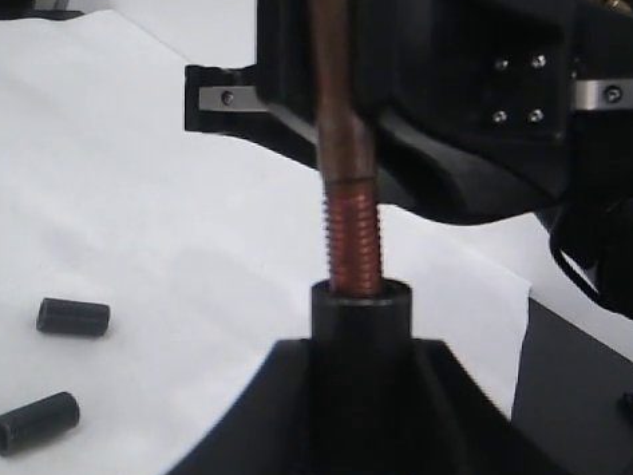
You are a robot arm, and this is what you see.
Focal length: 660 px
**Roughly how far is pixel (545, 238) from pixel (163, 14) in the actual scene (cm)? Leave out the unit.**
51.2

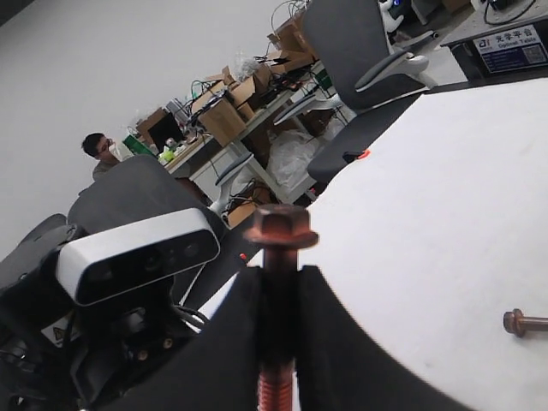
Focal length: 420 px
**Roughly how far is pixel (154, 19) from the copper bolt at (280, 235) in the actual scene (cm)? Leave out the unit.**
374.8

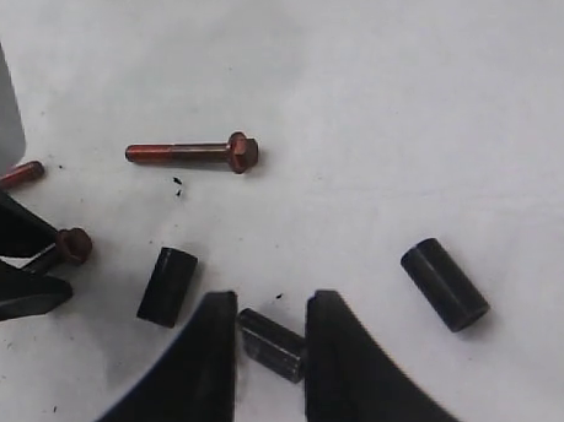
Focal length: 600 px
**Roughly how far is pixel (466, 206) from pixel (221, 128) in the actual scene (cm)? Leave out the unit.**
12.5

